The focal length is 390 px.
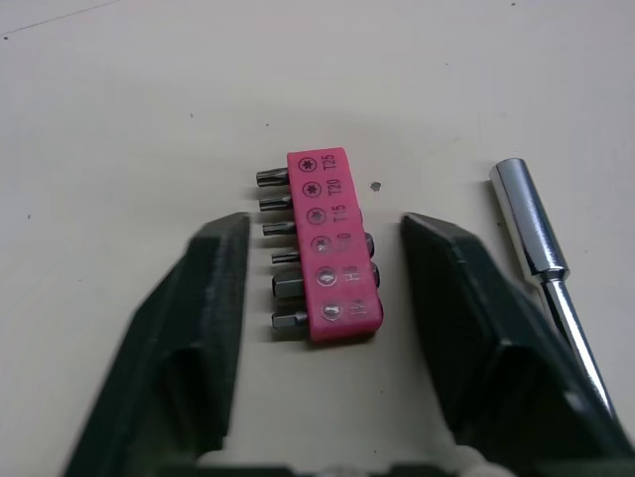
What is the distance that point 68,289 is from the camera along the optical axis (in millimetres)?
95

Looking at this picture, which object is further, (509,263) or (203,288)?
(509,263)

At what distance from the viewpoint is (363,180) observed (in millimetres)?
108

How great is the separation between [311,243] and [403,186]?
1.34 inches

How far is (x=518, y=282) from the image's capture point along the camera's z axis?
0.092 metres

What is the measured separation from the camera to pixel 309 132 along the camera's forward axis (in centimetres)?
11.5

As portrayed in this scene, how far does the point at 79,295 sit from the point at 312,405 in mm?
62

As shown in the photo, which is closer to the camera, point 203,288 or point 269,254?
point 203,288

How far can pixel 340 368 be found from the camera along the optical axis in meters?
0.087

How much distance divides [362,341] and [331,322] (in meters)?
0.012

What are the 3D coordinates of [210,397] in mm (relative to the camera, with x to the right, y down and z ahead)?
(-18, 27, 64)

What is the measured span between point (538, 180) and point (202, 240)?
90 millimetres

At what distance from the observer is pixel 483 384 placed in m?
0.064

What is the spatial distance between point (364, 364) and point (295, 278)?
0.98 inches

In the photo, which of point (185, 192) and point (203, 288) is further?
point (185, 192)

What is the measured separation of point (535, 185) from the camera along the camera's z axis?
0.100 m

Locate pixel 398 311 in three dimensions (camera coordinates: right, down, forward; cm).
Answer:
(1.9, 1.8, 9.2)

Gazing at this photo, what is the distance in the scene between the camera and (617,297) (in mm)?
90

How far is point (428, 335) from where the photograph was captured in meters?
0.086

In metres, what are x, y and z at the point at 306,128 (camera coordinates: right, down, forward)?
(-0.003, -0.032, 0.115)
